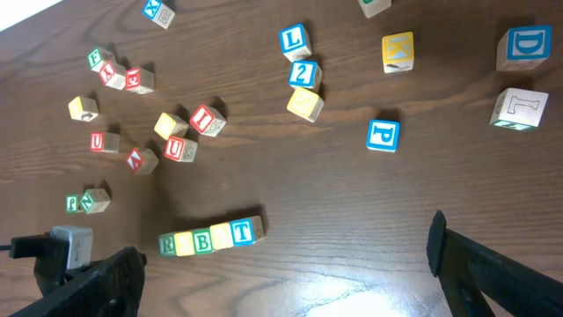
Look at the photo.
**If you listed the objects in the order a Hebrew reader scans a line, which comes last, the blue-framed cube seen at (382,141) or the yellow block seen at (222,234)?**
The yellow block.

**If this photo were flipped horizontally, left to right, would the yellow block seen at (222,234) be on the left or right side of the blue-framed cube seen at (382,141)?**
Right.

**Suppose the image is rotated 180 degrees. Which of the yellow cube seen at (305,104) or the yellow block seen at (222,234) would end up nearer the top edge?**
The yellow block.

